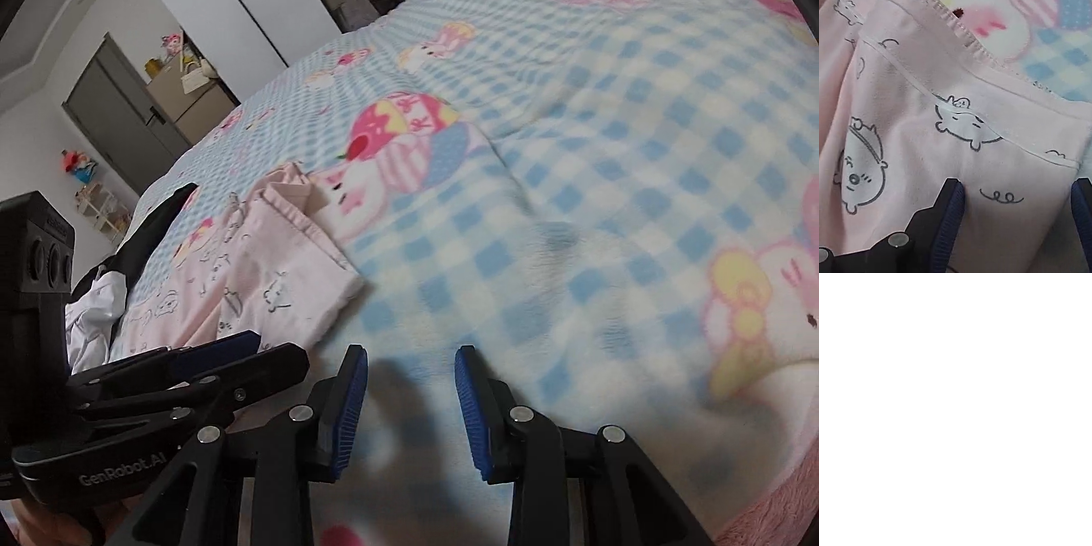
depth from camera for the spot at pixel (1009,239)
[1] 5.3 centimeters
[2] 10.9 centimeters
2

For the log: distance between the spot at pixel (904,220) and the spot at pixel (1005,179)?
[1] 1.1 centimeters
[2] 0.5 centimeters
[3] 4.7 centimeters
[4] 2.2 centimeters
3

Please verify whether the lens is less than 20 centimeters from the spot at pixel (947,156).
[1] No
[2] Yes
2

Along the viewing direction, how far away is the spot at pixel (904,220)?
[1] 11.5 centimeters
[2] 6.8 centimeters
1

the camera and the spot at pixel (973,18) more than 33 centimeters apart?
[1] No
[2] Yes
1

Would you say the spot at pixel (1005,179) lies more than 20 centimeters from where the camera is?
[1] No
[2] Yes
1

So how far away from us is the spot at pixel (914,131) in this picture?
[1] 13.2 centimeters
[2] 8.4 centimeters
1

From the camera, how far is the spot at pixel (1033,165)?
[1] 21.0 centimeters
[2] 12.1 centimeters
2

